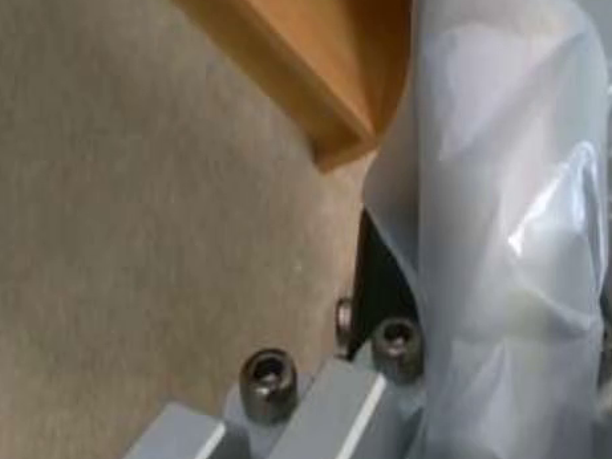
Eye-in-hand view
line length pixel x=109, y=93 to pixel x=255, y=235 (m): 0.131
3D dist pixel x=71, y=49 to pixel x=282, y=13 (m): 0.138
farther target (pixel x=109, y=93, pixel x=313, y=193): pixel x=313, y=193
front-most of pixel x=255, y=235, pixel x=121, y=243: pixel x=121, y=243
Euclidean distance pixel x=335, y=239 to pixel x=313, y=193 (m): 0.036
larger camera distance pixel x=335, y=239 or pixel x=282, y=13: pixel x=335, y=239
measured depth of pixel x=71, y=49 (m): 0.430
